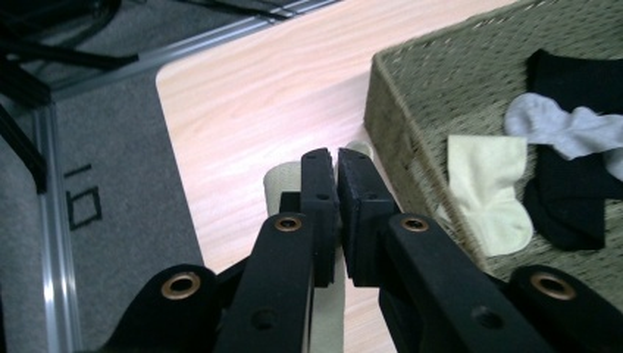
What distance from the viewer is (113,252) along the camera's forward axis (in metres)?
0.99

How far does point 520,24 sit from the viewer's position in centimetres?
31.5

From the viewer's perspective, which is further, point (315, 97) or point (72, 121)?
point (72, 121)

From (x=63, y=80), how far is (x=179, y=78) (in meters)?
1.12

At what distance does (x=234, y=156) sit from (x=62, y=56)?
1.09 meters

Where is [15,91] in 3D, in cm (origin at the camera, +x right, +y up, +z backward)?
(-100.8, 28.9, -107.8)

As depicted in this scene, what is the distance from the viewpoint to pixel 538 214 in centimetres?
33.0

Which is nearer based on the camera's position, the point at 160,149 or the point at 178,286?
the point at 178,286

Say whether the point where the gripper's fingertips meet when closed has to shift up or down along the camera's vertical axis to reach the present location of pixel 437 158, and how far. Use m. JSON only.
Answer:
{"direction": "up", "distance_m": 0.023}

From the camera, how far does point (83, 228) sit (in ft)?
3.36

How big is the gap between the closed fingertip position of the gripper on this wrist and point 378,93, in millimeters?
212

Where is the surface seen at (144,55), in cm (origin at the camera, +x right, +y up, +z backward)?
(-64.5, 47.0, -122.5)

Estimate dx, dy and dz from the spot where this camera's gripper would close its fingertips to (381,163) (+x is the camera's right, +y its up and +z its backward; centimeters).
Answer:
(7.1, 1.7, -26.0)

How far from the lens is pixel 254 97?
16.13 inches

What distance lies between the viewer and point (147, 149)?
1.10m

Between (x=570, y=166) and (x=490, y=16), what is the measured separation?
181mm

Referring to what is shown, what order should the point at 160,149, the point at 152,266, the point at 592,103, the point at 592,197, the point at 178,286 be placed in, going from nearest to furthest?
the point at 178,286 < the point at 592,197 < the point at 592,103 < the point at 152,266 < the point at 160,149

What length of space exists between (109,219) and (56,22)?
85.8 cm

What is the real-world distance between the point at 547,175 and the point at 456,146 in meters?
0.10

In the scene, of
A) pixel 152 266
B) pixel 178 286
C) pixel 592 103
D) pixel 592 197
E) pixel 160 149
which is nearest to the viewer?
pixel 178 286

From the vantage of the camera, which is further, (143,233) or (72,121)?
(72,121)

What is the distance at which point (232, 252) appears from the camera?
0.35 meters

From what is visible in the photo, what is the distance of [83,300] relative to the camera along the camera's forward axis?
0.96 meters

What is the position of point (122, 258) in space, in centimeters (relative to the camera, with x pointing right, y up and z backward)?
(-58.8, -25.3, -98.6)

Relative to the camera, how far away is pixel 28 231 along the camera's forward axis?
1008mm

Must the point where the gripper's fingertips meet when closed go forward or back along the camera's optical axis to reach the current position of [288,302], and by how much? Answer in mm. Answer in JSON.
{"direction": "back", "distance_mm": 58}

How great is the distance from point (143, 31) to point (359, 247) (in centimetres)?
148.8
